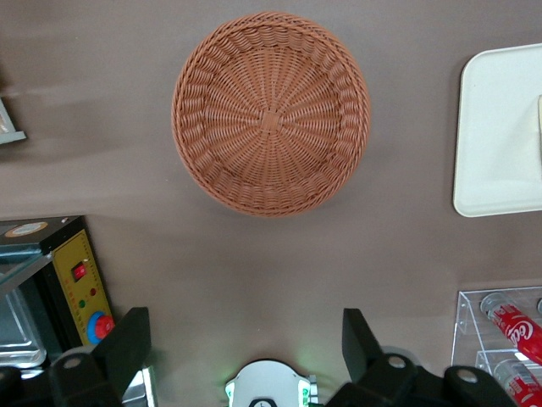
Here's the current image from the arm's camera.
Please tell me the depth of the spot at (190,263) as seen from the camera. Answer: 63.5 cm
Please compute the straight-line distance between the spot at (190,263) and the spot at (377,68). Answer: 47.3 cm
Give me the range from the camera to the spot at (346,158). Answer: 50.2 cm
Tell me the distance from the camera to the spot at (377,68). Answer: 50.1 cm
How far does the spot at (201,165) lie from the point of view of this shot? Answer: 52.5 cm
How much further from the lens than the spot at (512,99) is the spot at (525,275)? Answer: 10.8 cm
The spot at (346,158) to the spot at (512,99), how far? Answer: 27.6 cm
